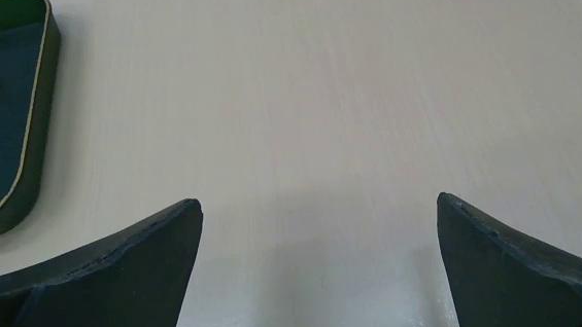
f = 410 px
the black tray seen at (28, 28) horizontal side vs hand = Left
depth of the black tray seen at (28, 28) = 29.3 cm
